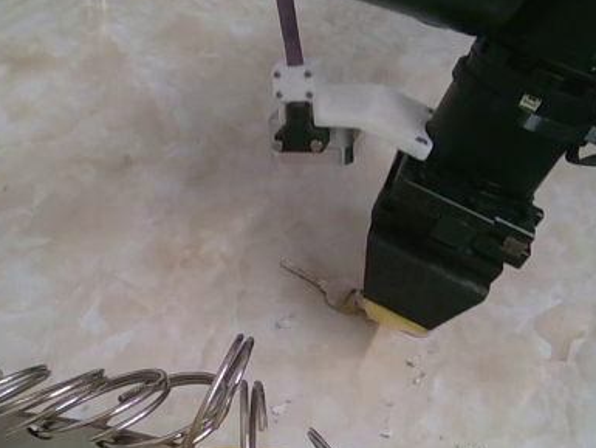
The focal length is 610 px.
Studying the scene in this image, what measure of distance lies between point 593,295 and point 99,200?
1.031 ft

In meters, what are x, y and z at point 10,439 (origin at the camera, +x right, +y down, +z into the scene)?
(-0.065, 0.049, 0.130)

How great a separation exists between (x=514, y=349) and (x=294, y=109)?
19.1 centimetres

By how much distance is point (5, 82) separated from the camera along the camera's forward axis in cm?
42.3

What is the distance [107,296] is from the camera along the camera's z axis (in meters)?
0.321

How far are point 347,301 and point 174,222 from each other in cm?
11.4

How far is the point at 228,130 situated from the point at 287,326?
0.166 m

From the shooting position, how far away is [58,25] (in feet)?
1.590

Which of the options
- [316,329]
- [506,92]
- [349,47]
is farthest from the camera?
[349,47]

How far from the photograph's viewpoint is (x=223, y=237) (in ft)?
1.203

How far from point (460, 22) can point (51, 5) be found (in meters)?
0.399

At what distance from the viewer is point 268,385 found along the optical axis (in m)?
0.306

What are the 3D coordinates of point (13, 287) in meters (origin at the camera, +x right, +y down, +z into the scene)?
(-0.152, 0.034, 0.312)

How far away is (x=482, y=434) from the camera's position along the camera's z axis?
12.27 inches

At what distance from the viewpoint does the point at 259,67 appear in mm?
498

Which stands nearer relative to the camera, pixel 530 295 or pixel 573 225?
pixel 530 295

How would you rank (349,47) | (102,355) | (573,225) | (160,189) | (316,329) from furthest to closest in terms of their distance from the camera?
(349,47), (573,225), (160,189), (316,329), (102,355)

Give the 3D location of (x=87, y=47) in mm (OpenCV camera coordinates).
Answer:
(-165, -138, 473)

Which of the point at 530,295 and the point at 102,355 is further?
the point at 530,295

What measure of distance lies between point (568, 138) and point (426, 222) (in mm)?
64

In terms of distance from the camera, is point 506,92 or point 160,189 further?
point 160,189

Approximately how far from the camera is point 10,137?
0.387 metres

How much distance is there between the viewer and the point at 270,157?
0.426 m
